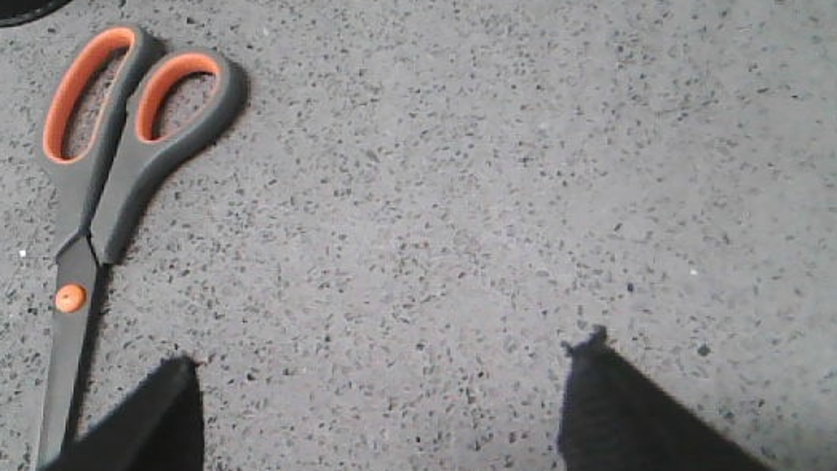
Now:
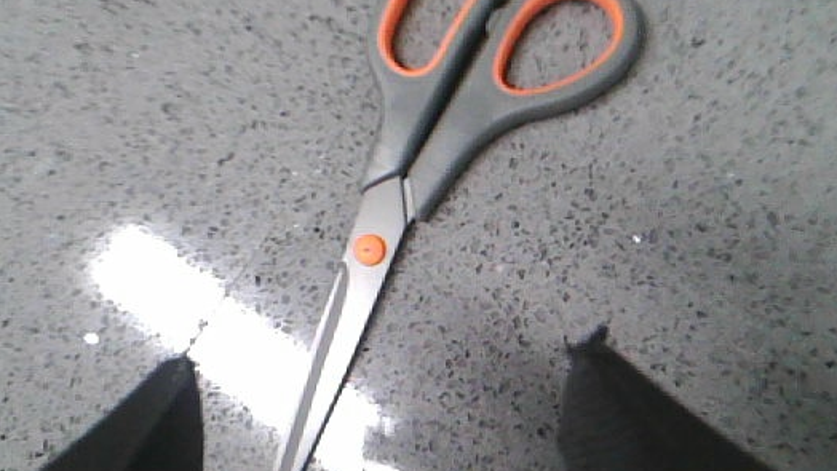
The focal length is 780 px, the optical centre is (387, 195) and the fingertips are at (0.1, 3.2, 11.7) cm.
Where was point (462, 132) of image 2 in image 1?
[125, 182]
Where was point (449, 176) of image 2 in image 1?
[125, 219]
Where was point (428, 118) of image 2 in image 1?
[95, 183]
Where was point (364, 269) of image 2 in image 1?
[70, 314]
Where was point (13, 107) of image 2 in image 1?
out of view
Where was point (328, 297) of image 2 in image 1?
[48, 356]
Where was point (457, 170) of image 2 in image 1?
[132, 214]
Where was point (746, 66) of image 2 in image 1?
[321, 71]
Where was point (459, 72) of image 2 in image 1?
[113, 145]
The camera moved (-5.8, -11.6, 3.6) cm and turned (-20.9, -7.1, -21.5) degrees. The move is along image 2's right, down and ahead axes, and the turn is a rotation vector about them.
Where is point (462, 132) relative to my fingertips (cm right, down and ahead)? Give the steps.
Match in image 1: (125, 182)
Lens distortion: small
Corrected for the turn = (125, 182) rotated by (20.9, 7.1, 21.5) degrees = (287, -193)
Shift in y = -193 - 132 = -325 px
Pixels from centre = -193 - 195 = -388 px
Depth = (focal length * move down - pixels from centre * move ahead) / shift = (780 * (-11.6) - (-388) * 3.6) / (-325) = (-9048 - (-1396.8)) / (-325) = -7651.2 / (-325) = 23.5 cm
Right of the camera = (x - centre x) * depth / focal length = (462 - 387) * 23.5 / 780 = 2.3 cm
Down from the camera = (y - centre y) * depth / focal length = (132 - 195) * 23.5 / 780 = -1.9 cm
From the fingertips = (right, down, depth) - fingertips = (2.3, -1.9, 23.5) - (0.1, 3.2, 11.7) = (2.2, -5.1, 11.8) cm
Would the fingertips close on that exact spot? no
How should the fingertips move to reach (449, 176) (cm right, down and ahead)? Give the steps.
Match in image 1: (125, 219)
Lens distortion: small
Corrected for the turn = (125, 219) rotated by (20.9, 7.1, 21.5) degrees = (276, -152)
Shift in y = -152 - 176 = -328 px
Pixels from centre = -152 - 195 = -347 px
Depth = (focal length * move down - pixels from centre * move ahead) / shift = (780 * (-11.6) - (-347) * 3.6) / (-328) = (-9048 - (-1249.2)) / (-328) = -7798.8 / (-328) = 23.8 cm
Right of the camera = (x - centre x) * depth / focal length = (449 - 387) * 23.8 / 780 = 1.9 cm
Down from the camera = (y - centre y) * depth / focal length = (176 - 195) * 23.8 / 780 = -0.6 cm
From the fingertips = (right, down, depth) - fingertips = (1.9, -0.6, 23.8) - (0.1, 3.2, 11.7) = (1.8, -3.8, 12.1) cm
Would the fingertips close on that exact spot? no
